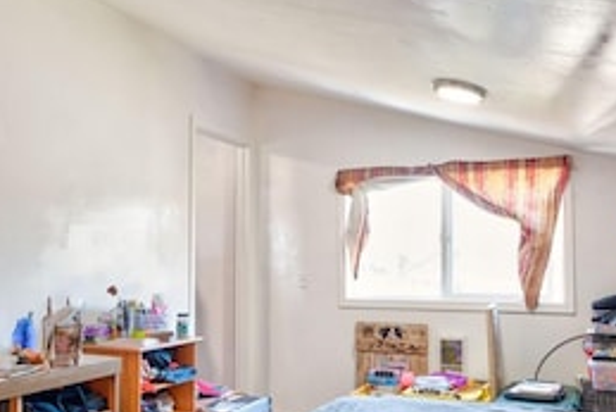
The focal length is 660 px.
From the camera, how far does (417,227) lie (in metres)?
4.86

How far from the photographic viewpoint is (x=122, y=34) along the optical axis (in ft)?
12.4

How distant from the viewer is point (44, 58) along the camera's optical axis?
10.6 feet

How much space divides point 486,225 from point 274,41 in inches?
87.7

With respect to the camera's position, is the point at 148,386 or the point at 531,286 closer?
the point at 148,386

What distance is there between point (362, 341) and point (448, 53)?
2702 millimetres

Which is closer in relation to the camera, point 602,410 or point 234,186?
point 602,410

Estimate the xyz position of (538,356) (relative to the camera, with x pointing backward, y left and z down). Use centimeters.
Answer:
(-445, -151, 100)

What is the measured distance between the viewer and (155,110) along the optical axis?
404 cm

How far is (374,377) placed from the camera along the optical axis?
14.5 ft

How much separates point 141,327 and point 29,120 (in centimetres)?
130

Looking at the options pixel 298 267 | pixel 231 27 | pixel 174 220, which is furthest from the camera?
pixel 298 267

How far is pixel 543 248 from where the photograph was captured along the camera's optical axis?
4.42 metres

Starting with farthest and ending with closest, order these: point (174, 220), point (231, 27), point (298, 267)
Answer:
point (298, 267)
point (174, 220)
point (231, 27)

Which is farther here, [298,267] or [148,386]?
[298,267]

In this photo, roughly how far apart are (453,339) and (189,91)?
8.10 ft

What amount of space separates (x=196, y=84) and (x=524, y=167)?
2.25 meters

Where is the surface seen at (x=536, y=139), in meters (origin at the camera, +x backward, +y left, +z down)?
(-4.45, -1.46, -0.42)

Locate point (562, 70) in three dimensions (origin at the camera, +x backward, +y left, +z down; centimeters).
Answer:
(-246, -89, -47)

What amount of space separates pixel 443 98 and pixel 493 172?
1.24m

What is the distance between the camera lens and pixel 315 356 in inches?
195

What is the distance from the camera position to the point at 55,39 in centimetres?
330

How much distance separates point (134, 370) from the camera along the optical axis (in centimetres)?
318
